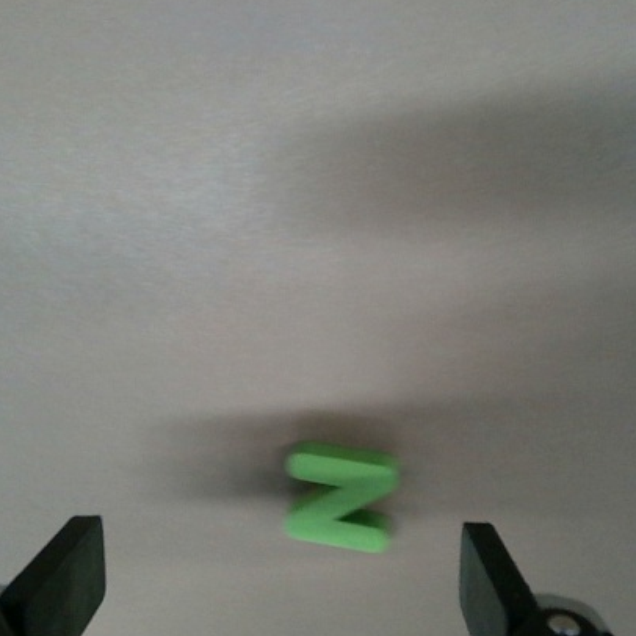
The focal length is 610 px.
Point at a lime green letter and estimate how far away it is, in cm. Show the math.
Pixel: (340, 498)
Edge pixels: (330, 545), (345, 447)
Size in the image = √((345 - 330)² + (545 - 447)²) = 99 px
Physical size ≈ 3.1 cm
Distance = focal length · physical size / size in the image = 610 · 3.1 / 99 = 19.1 cm
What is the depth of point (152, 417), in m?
0.19
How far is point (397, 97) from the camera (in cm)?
16.2
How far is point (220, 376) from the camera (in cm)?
18.6
